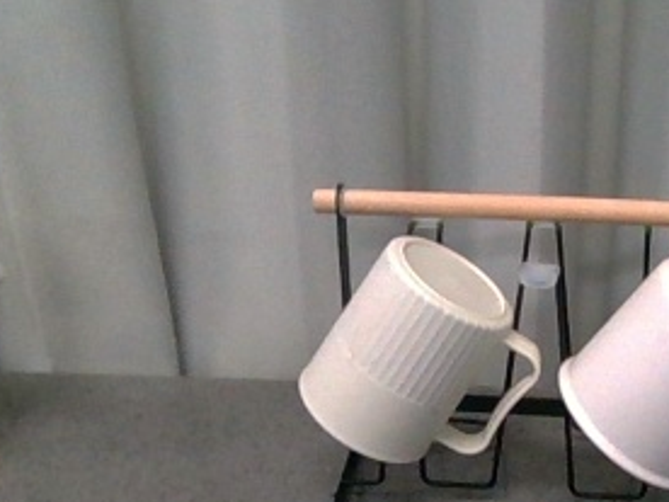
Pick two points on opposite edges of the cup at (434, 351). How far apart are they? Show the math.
Physical span ≈ 11.4 cm
Edge pixels: (363, 455), (486, 278)
Span in pixels = √((486 − 363)² + (455 − 278)²) = 216 px
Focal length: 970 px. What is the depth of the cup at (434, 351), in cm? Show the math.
Depth = focal length × physical span ÷ span in pixels = 970 × 11.4 ÷ 216 = 51.2 cm
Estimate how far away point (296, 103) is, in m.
0.595
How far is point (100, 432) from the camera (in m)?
0.645
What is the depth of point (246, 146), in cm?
62.2
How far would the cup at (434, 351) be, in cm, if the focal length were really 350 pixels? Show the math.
Depth = focal length × physical span ÷ span in pixels = 350 × 11.4 ÷ 216 = 18.5 cm
